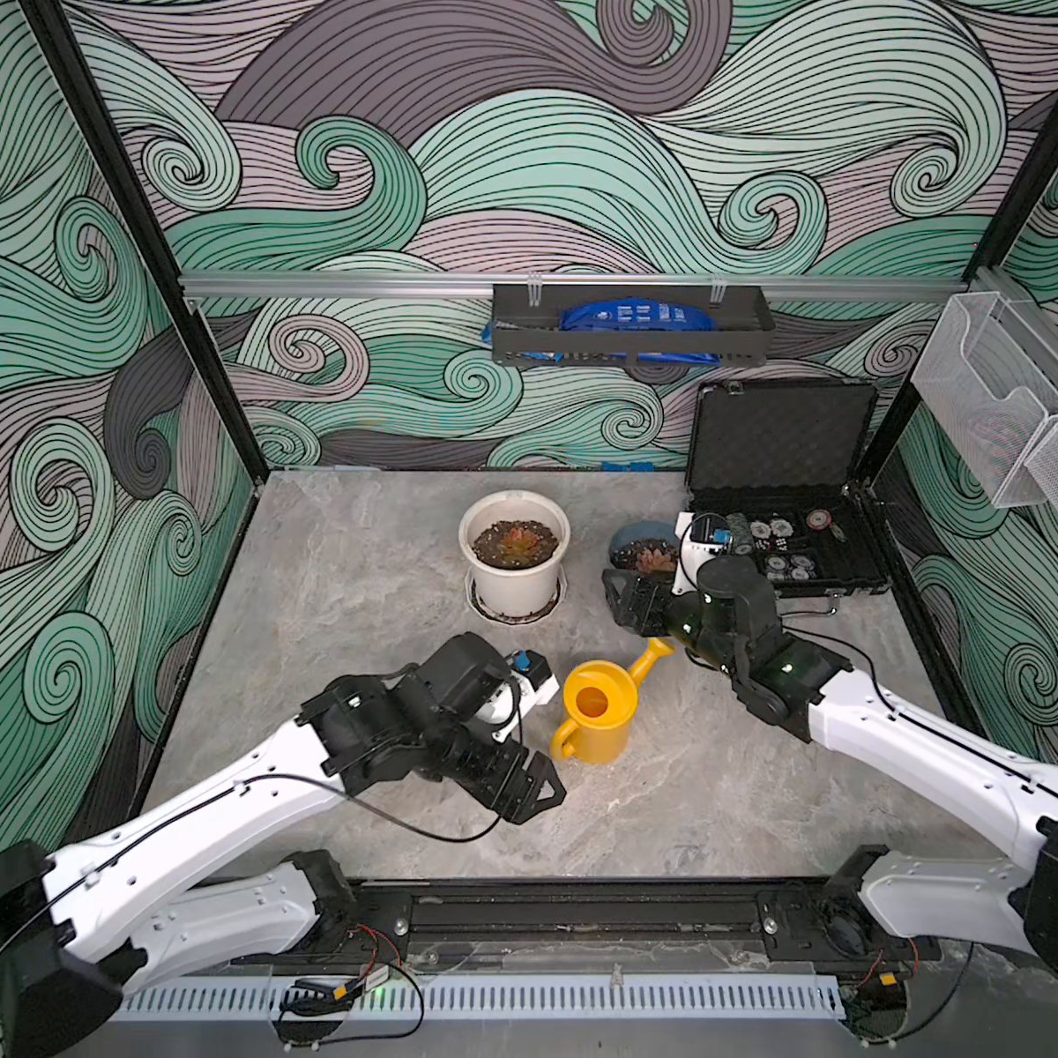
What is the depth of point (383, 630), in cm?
101.0
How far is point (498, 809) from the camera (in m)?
0.593
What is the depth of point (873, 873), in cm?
64.5
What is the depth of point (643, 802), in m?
0.845
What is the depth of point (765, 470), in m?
1.133
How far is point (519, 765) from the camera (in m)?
0.599
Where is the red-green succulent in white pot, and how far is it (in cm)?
(508, 544), 97.9 cm
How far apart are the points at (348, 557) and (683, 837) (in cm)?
67.9
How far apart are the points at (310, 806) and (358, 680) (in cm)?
10.0
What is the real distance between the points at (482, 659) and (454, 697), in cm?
4.2
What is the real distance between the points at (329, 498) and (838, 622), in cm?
90.6
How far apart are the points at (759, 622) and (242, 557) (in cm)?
88.6
